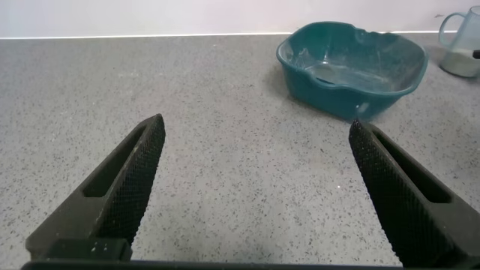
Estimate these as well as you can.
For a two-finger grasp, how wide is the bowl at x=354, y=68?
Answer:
The real width of the bowl at x=354, y=68 is roughly 19.0 centimeters.
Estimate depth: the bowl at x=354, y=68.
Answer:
The camera sees the bowl at x=354, y=68 at a depth of 46.9 centimeters.
